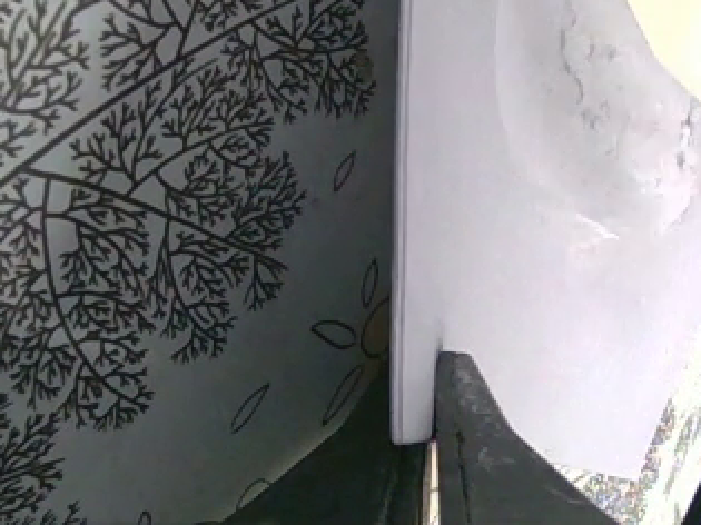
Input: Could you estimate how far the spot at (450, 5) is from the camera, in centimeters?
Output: 13.1
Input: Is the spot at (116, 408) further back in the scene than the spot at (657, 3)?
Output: No
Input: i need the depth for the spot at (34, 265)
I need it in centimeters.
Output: 9.4
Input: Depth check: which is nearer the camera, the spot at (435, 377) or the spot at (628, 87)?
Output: spot at (435, 377)
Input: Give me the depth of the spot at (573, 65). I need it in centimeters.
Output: 16.2
